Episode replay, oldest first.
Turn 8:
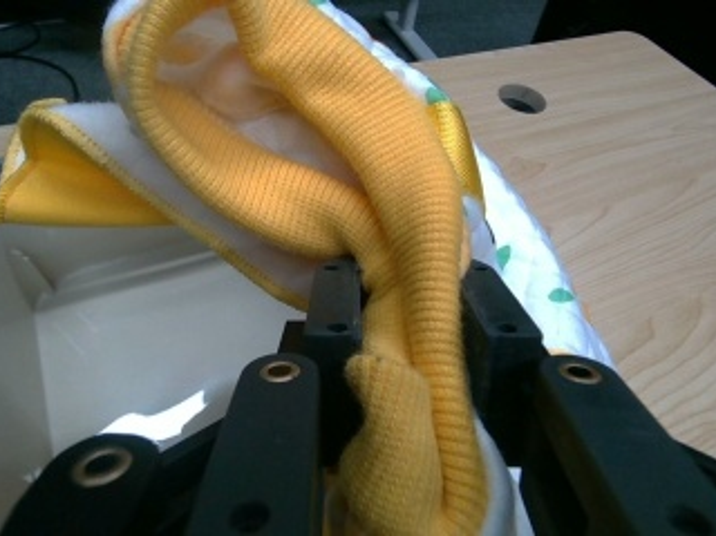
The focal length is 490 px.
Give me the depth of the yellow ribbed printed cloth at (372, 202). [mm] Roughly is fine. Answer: 98 millimeters
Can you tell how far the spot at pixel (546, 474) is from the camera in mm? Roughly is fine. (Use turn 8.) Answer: 71 millimeters
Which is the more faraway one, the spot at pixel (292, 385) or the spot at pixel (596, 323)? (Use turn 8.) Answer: the spot at pixel (596, 323)
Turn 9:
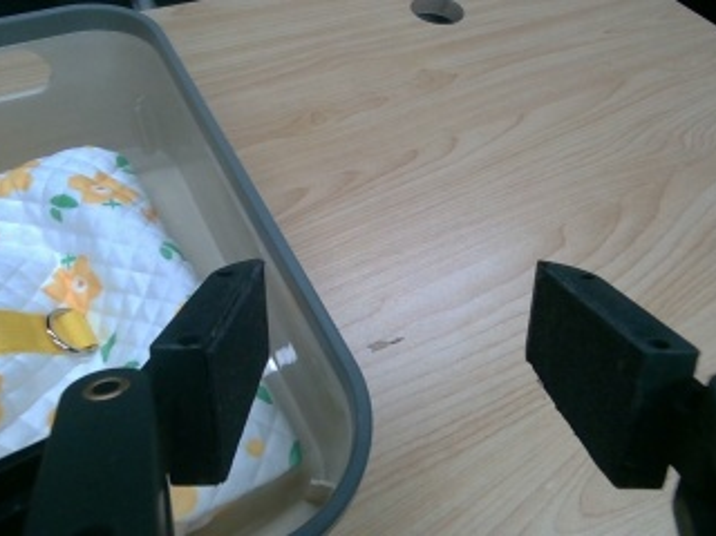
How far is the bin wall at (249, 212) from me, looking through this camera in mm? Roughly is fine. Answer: 186 millimeters
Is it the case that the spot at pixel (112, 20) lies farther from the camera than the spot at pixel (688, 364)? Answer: yep
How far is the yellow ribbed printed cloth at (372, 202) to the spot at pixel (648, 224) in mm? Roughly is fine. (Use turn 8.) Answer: 382 millimeters
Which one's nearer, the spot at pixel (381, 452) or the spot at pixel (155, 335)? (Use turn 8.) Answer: the spot at pixel (381, 452)
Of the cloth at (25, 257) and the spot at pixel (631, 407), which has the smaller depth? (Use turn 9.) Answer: the spot at pixel (631, 407)
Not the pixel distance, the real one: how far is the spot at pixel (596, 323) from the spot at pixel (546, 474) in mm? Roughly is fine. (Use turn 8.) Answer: 295 millimeters
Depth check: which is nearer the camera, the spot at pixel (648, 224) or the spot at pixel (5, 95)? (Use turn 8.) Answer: the spot at pixel (648, 224)
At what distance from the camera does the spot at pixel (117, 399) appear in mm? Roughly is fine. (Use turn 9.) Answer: 64 millimeters
